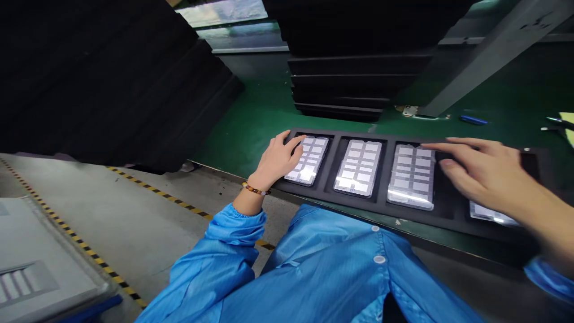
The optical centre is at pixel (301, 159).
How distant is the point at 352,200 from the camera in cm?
27.6

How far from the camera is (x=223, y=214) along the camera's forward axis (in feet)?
0.951

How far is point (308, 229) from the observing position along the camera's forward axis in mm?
402

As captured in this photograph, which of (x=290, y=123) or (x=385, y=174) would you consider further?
(x=290, y=123)

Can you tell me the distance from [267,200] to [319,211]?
0.779m

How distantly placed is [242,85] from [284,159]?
0.457 metres

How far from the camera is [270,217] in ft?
3.491

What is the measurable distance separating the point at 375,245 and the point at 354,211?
0.101 metres

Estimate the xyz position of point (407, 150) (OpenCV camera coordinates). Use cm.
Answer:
(22.8, -2.7, 30.0)

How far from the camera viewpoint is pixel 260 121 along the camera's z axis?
457 mm

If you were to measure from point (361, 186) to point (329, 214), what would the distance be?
0.191 m

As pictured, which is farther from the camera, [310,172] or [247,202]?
[310,172]

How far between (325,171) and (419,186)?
0.603 ft

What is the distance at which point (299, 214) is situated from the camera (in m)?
0.477

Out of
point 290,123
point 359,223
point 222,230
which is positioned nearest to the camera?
point 222,230

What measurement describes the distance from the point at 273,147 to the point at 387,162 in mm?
256

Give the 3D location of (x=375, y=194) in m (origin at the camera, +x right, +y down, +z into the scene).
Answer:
(0.147, 0.090, 0.277)

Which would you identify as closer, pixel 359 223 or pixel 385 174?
pixel 385 174

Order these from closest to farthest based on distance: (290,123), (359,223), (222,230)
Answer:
1. (222,230)
2. (359,223)
3. (290,123)

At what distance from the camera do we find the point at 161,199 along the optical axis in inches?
57.85

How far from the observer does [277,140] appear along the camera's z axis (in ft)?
1.130

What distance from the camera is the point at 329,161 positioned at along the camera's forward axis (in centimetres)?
31.9

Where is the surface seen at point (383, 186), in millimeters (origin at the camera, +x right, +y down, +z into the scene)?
(162, 70, 275)
